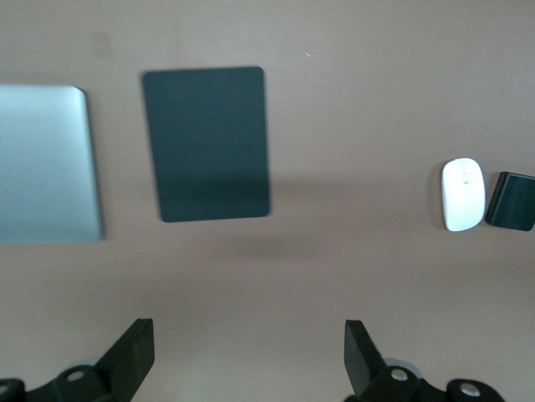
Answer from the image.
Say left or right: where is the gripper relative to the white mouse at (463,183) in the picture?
Left
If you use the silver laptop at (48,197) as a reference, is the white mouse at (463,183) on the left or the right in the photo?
Right
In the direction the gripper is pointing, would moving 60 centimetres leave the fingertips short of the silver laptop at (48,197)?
No
